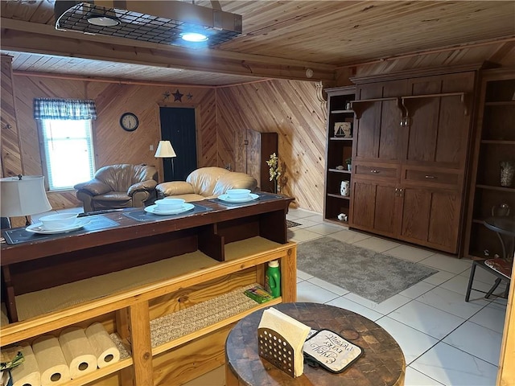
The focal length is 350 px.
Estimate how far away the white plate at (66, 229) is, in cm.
160.7
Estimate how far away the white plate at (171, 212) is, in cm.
199.4
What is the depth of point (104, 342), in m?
1.711
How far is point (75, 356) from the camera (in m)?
1.653
